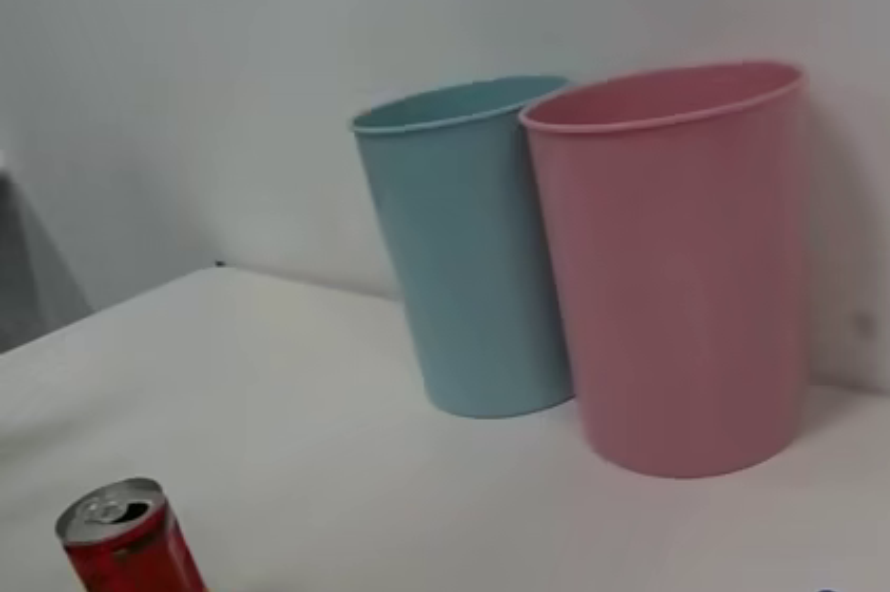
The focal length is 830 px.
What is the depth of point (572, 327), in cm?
52.7
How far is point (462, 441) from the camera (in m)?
0.61
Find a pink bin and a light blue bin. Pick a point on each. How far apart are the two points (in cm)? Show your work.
Pink bin: pixel (675, 239), depth ≈ 44.5 cm
Light blue bin: pixel (454, 196), depth ≈ 54.4 cm
Offset across the image ≈ 13.2 cm
Depth offset = 54.4 − 44.5 = 9.9 cm
Straight-line distance = √(offset across the image² + depth offset²) = √(13.2² + 9.9²) = 16.5 cm
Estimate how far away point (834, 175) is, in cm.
52.2
